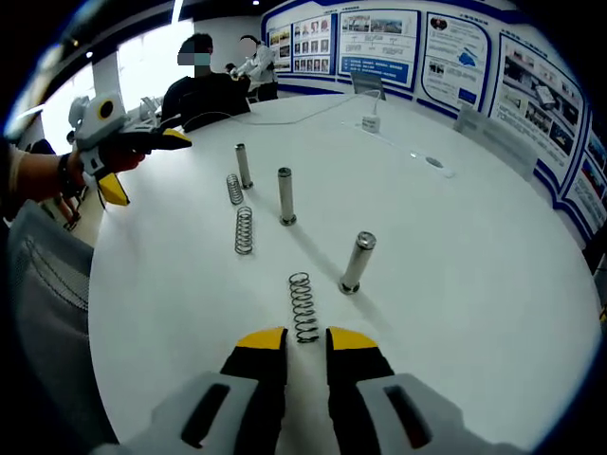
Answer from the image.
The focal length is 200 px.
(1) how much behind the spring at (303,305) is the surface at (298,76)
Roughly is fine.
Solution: around 260 centimeters
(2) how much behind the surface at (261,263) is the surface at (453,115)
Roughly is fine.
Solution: around 111 centimeters
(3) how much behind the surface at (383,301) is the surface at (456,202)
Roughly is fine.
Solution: around 9 centimeters
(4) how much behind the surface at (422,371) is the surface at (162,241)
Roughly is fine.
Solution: around 8 centimeters
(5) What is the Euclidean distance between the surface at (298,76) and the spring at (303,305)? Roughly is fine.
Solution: around 387 centimeters
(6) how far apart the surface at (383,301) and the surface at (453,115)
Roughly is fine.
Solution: around 214 centimeters
